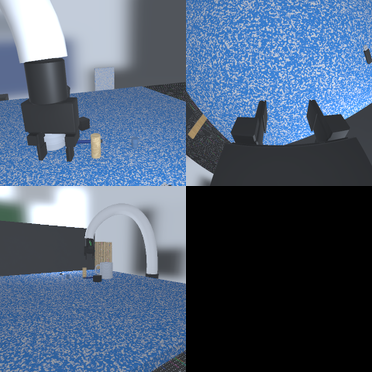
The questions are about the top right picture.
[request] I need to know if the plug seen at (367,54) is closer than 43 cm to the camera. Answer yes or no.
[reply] yes
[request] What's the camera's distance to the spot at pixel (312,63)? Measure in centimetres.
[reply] 20.3 cm
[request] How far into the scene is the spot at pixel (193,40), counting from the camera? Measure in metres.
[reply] 0.163 m
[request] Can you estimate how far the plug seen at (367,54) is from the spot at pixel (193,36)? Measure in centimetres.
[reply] 42.1 cm
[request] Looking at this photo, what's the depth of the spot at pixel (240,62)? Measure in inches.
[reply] 7.8 in
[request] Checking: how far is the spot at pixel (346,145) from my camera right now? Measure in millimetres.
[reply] 50 mm
